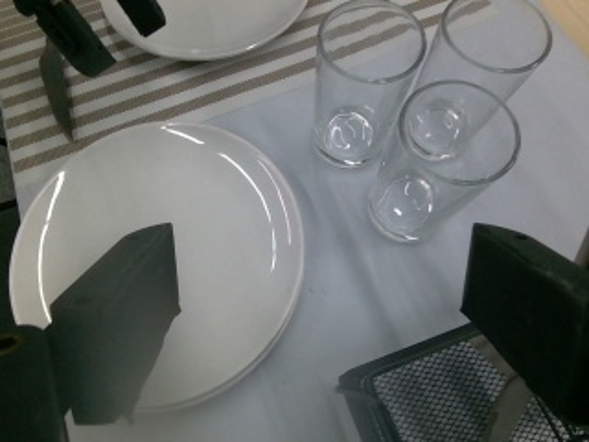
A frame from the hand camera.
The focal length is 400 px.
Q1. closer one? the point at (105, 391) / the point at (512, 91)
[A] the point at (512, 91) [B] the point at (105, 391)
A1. B

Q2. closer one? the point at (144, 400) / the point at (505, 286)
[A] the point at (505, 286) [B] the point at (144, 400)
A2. A

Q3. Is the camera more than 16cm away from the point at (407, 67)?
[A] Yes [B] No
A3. A

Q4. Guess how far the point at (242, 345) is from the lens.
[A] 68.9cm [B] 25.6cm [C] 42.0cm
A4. B

